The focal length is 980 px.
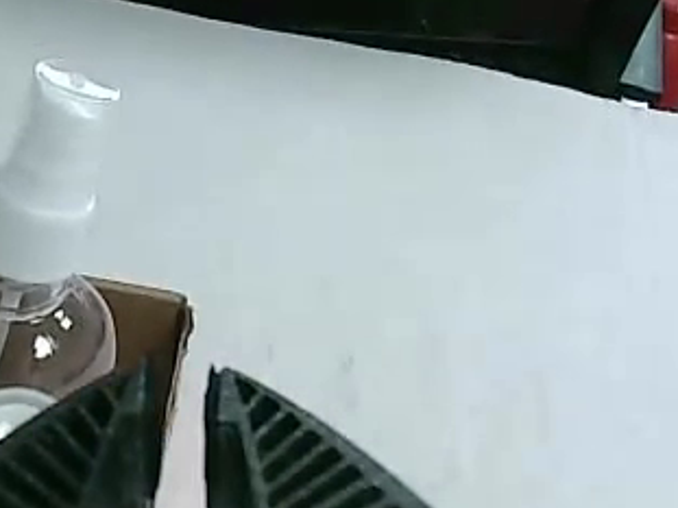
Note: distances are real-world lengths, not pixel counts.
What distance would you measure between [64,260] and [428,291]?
211 millimetres

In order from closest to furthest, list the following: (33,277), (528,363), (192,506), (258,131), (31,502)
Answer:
(31,502) → (33,277) → (192,506) → (528,363) → (258,131)

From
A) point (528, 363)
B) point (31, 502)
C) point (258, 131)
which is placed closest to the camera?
point (31, 502)

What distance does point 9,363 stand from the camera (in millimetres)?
206

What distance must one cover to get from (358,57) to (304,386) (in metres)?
0.222

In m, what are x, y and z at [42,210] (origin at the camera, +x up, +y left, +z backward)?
(0.008, 0.058, -0.186)

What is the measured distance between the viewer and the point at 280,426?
0.121 m

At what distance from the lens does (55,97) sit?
17.6cm

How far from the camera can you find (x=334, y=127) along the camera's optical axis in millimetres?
456

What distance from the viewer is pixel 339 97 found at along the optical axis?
0.475 metres

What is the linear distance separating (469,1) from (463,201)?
11.20 inches

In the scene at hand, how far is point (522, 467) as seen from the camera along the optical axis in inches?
13.09

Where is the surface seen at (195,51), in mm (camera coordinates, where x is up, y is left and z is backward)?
(102, 72, -486)

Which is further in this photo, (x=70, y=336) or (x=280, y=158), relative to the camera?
(x=280, y=158)

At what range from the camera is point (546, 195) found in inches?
17.53

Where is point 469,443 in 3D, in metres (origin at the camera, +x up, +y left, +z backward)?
(-0.063, -0.043, -0.335)

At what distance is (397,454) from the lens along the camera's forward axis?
1.071 feet

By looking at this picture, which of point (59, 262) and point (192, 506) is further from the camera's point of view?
point (192, 506)

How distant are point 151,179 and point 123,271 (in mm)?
57

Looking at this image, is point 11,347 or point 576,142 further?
point 576,142

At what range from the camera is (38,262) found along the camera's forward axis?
193 mm

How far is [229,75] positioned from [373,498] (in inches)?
15.35

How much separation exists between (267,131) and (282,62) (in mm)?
60
